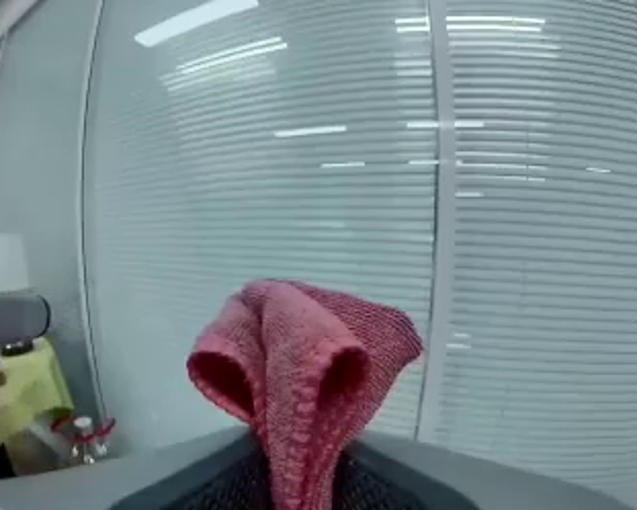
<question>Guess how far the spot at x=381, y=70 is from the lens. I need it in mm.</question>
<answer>~657 millimeters</answer>
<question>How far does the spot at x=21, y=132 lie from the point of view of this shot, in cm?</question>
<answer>~104.6 centimeters</answer>
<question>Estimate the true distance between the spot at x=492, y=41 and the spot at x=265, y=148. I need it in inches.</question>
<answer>~23.6 inches</answer>
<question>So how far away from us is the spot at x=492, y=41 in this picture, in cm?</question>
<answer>~58.1 centimeters</answer>
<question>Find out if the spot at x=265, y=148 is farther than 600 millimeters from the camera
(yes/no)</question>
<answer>yes</answer>
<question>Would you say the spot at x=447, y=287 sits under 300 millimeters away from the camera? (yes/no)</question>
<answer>no</answer>
